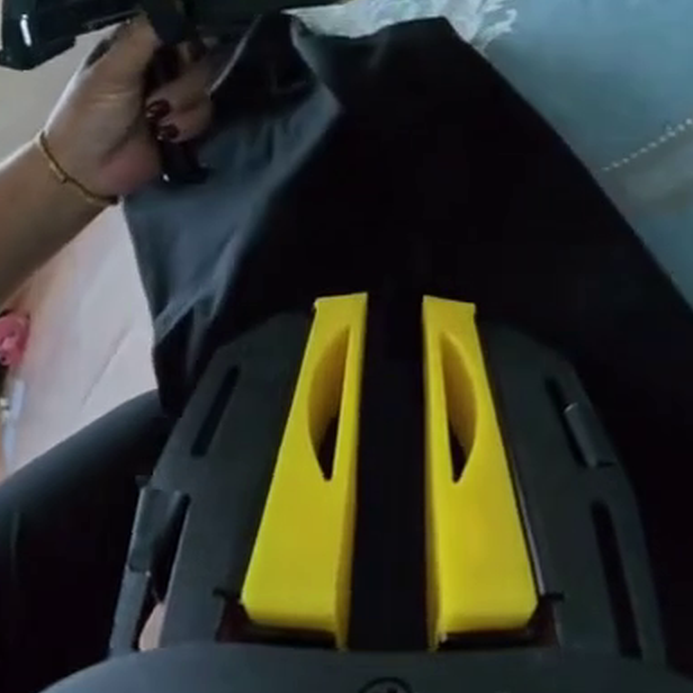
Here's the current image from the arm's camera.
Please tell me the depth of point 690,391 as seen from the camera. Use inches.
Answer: around 5.4 inches
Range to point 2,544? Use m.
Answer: around 0.326 metres
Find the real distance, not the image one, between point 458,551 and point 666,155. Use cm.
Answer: around 18.1 centimetres
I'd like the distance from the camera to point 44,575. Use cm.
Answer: around 32.1 centimetres
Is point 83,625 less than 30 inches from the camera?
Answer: yep
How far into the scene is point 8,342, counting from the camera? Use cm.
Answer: around 307.5 centimetres
